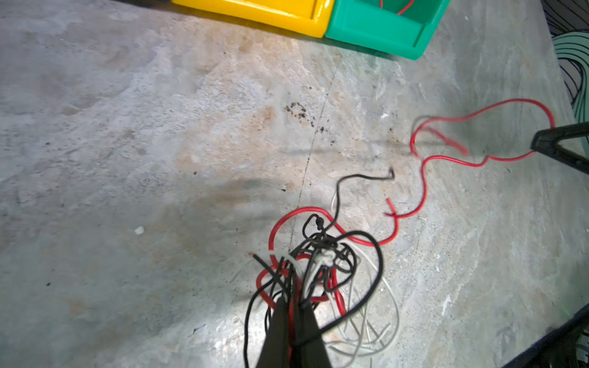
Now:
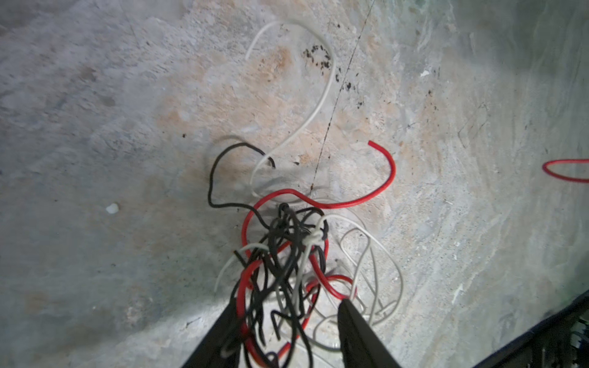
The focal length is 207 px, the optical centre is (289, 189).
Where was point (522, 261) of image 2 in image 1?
[508, 272]
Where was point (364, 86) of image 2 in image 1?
[335, 129]
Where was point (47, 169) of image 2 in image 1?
[95, 201]
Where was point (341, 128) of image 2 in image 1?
[319, 161]
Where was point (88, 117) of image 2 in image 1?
[127, 163]
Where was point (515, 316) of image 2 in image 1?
[513, 330]
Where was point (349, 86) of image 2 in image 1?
[322, 129]
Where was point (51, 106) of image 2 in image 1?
[103, 157]
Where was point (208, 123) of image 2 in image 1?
[213, 163]
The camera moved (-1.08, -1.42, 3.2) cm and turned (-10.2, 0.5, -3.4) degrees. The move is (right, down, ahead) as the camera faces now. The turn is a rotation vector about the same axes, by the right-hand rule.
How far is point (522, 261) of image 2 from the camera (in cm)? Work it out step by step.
In image 1: (508, 272)
Lens distortion: small
Without the rotation = (508, 272) rotated by (10.2, -0.5, 3.4) degrees = (488, 243)
Parallax in x = 488 - 522 = -34 px
Pixels from centre = 488 - 289 = 199 px
Depth = (focal length * move right - pixels from centre * move ahead) / parallax = (207 * (-1.08) - 199 * 3.2) / (-34) = (-223.56 - 636.8) / (-34) = -860.36 / (-34) = 25.3 cm
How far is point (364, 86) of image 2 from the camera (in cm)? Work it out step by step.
In image 1: (335, 129)
Lens distortion: small, but non-square pixels can throw off triangulation
Depth ~ 16.1 cm
